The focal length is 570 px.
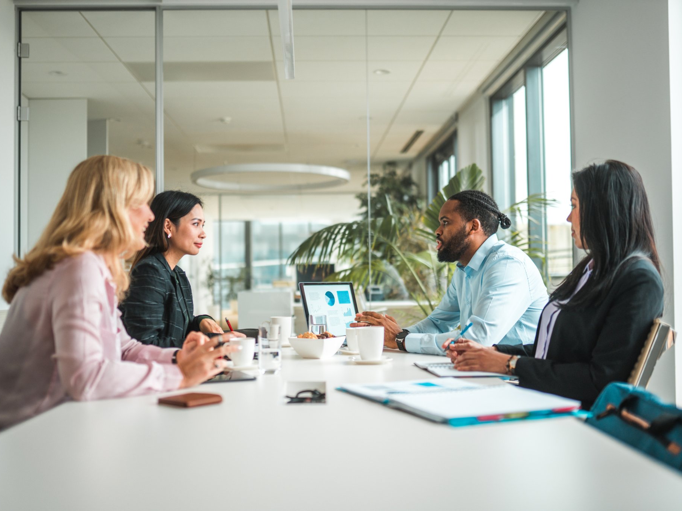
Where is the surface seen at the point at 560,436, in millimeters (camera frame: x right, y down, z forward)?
(356, 295, 936)

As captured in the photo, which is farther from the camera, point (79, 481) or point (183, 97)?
point (183, 97)

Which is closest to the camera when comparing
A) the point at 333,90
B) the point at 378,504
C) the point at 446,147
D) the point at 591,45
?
the point at 378,504

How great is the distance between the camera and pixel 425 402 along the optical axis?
1.12 metres

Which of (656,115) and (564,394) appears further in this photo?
(656,115)

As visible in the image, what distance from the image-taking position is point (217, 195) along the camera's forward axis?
4491 mm

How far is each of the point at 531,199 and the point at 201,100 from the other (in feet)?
8.30

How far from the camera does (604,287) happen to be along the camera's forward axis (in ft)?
5.15

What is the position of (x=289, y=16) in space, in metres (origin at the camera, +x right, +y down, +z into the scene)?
(-0.22, -1.04, 2.49)

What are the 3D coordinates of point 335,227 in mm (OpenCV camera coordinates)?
(-45, -211, 4336)

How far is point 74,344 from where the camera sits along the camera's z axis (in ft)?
3.79

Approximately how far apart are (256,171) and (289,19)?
188 cm

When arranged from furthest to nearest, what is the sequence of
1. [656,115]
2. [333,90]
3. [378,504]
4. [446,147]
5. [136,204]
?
[446,147]
[333,90]
[656,115]
[136,204]
[378,504]

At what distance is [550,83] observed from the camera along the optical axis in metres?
4.45

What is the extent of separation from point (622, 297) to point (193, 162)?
341cm

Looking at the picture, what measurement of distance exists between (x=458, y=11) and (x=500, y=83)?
1.06 m

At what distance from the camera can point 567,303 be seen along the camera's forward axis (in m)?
1.66

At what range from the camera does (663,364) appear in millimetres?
3058

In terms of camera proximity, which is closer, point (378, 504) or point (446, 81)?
point (378, 504)

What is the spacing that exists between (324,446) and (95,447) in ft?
1.20

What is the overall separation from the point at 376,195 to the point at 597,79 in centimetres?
175

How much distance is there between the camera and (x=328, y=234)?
4323 mm

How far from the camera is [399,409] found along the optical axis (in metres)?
1.13
